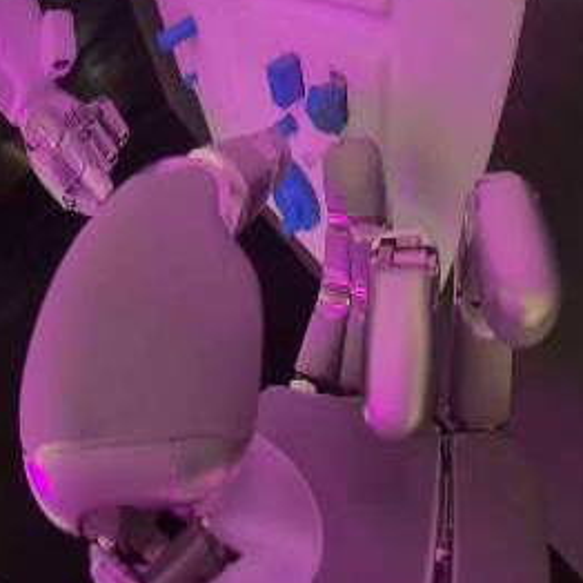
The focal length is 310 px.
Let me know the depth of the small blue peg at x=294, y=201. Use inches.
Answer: 9.1 inches
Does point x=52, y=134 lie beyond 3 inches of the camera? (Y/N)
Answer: Y
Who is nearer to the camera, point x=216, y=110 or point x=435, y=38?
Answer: Point x=435, y=38
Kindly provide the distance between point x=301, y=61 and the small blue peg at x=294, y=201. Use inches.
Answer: 3.7 inches
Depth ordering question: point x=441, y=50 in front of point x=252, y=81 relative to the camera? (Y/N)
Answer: Y
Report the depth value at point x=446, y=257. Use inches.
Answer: 6.4 inches
